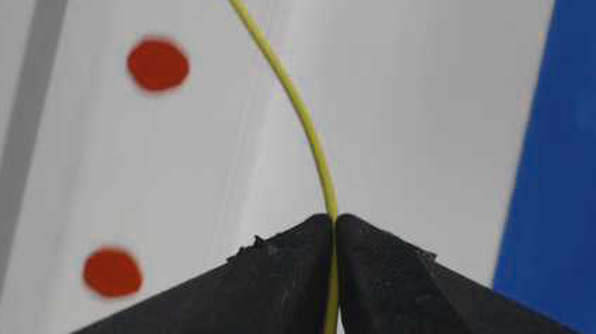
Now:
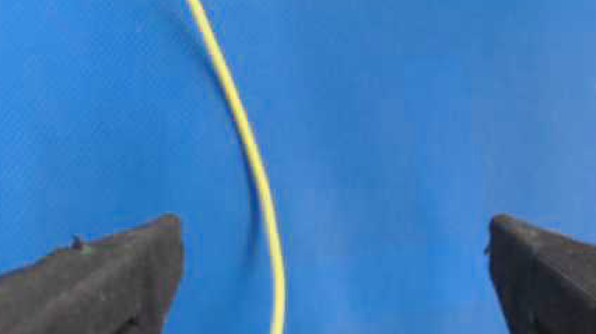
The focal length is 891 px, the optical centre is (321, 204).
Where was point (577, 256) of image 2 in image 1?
on the gripper
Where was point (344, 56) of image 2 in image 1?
out of view
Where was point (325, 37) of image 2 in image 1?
out of view
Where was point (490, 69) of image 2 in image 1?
out of view
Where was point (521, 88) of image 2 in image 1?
out of view
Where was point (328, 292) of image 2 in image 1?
out of view
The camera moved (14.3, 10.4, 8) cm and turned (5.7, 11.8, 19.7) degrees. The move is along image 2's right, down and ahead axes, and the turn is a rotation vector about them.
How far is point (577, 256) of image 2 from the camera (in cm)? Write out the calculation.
In image 1: it moves with the camera, so can't triangulate
Estimated depth ≈ 12.1 cm
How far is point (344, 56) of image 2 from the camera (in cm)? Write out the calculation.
In image 1: out of view, so can't triangulate
Estimated depth ≈ 24.2 cm
